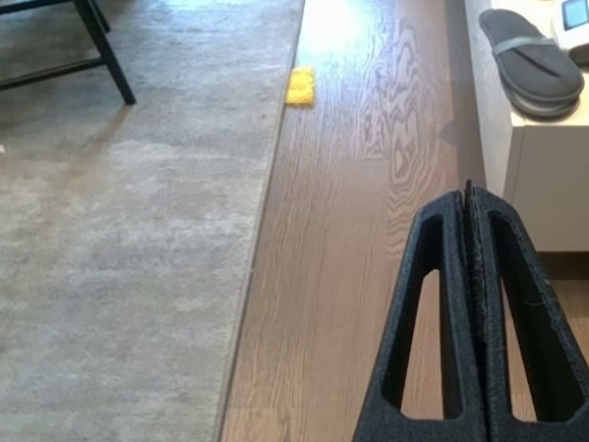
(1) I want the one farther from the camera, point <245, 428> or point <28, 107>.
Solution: point <28, 107>
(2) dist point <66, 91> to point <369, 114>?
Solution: 0.79m
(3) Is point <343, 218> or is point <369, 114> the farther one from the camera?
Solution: point <369, 114>
